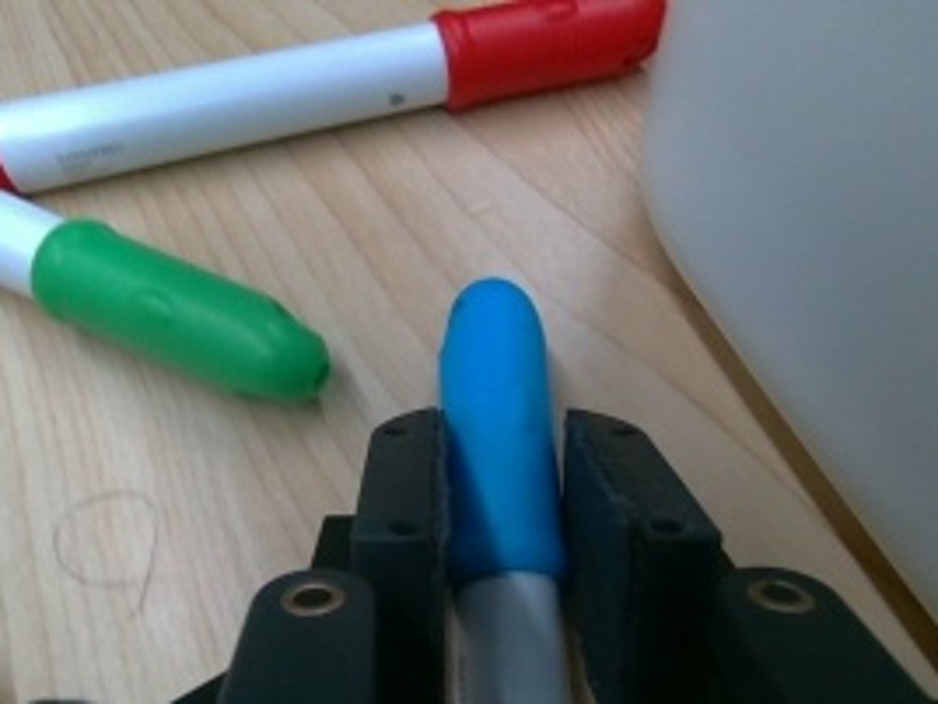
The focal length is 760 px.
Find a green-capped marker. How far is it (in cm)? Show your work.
Position in the image: (173, 313)
Edges: (36, 251), (324, 377)
Span in the image = sqrt((324 - 36)^2 + (377 - 251)^2) = 314 px
Real span ≈ 4.8 cm
Depth = focal length * real span / span in the image = 760 * 4.8 / 314 = 11.6 cm
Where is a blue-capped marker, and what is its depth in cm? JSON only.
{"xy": [498, 460], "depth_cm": 9.1}
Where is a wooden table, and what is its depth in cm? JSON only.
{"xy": [225, 509], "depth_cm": 11.3}
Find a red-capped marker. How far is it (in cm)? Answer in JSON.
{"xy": [295, 89], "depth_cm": 13.6}
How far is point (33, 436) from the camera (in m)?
0.118
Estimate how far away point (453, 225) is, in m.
0.138
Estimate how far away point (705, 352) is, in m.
0.127
